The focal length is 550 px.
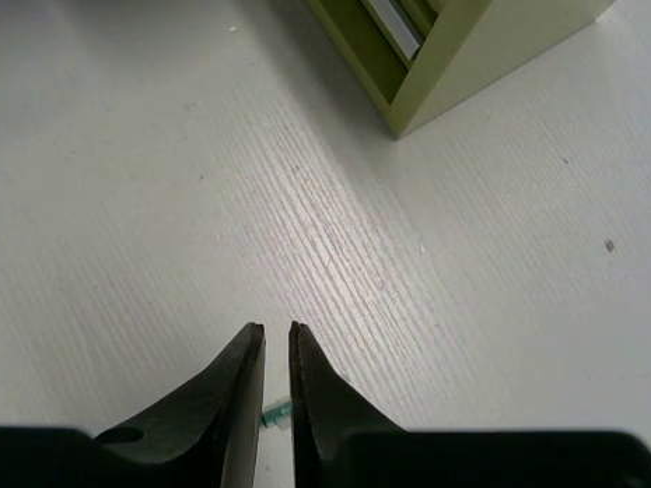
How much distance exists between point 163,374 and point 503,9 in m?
0.230

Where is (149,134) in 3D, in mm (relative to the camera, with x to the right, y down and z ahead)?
(-99, -61, 307)

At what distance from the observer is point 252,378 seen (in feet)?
0.395

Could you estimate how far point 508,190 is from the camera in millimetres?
325

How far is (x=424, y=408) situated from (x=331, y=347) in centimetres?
6.1

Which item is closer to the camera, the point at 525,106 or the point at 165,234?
the point at 165,234

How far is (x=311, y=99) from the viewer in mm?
321

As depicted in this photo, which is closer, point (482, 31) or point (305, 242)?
point (482, 31)

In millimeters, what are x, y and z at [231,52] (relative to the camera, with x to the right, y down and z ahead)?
(-54, -110, 320)

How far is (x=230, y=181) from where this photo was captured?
307mm

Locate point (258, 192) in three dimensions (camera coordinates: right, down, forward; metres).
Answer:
(-0.038, -0.029, 0.308)

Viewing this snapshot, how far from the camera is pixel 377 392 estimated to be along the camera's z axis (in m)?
0.296

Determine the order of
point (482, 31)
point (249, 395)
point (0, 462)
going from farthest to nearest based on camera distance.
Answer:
1. point (482, 31)
2. point (249, 395)
3. point (0, 462)

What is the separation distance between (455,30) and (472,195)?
0.122 meters

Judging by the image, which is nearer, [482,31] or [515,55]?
[482,31]

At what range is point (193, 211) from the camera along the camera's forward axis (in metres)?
0.302

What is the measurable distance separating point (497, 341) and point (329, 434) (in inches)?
9.95

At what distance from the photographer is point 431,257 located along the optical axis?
312mm

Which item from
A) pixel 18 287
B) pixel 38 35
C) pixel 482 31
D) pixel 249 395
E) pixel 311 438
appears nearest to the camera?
pixel 311 438

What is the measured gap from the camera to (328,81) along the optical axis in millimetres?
324

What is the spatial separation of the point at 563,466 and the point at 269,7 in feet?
1.101

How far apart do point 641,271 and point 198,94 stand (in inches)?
10.89

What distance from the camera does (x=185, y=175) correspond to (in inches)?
12.00
